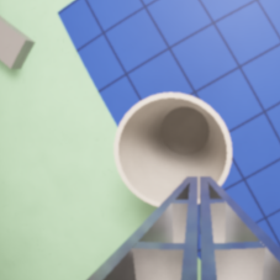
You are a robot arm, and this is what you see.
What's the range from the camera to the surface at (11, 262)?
The surface at (11, 262) sits about 0.385 m away.
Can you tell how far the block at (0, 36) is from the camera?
Estimated at 0.308 m.
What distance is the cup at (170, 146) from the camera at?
About 0.299 m from the camera.
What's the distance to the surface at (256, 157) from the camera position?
Close to 0.285 m.
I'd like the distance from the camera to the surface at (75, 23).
It's 0.306 m away.
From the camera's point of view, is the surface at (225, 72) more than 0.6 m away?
No.
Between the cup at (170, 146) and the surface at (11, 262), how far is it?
Roughly 0.290 m.
